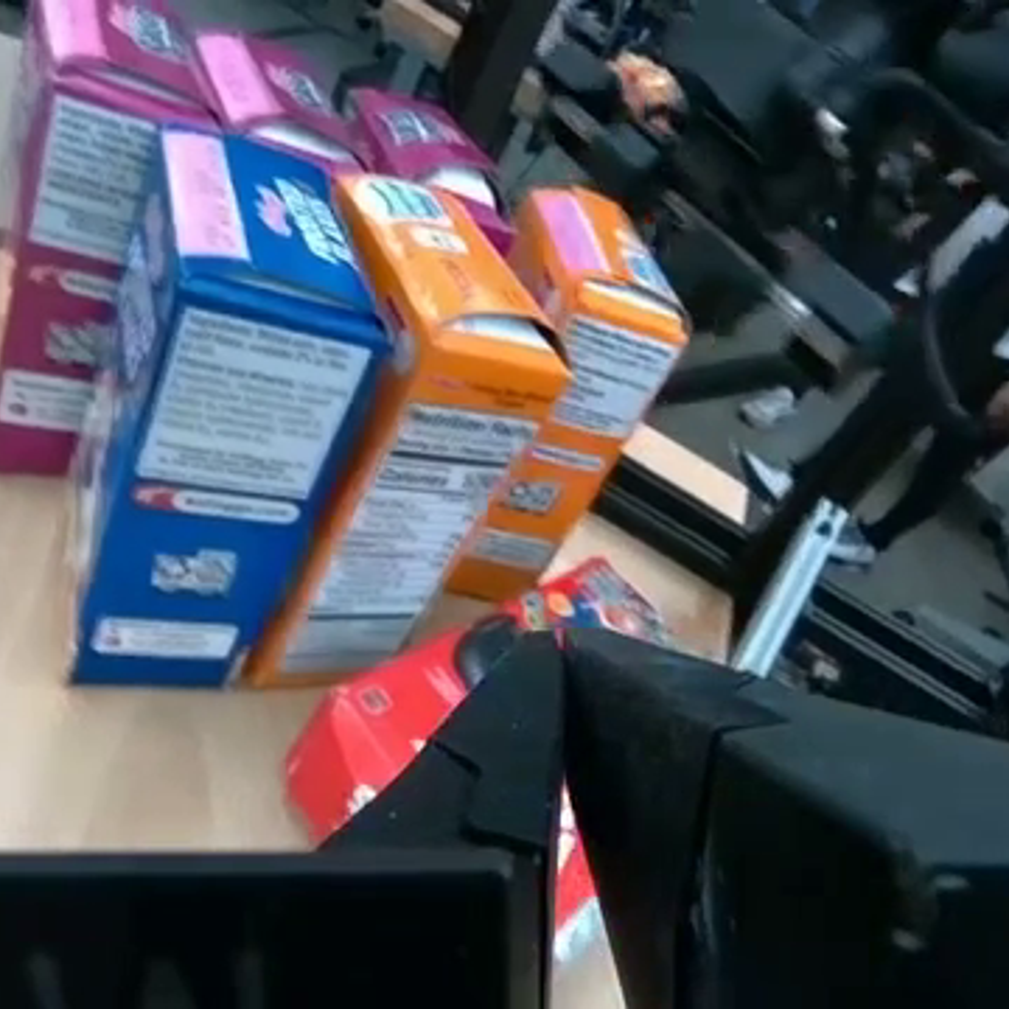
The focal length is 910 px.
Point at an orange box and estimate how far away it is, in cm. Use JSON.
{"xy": [581, 256], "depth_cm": 22.0}
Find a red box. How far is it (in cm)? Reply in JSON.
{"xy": [382, 713], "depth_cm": 21.5}
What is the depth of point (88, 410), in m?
0.241
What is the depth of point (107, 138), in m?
0.214
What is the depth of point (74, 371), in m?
0.254
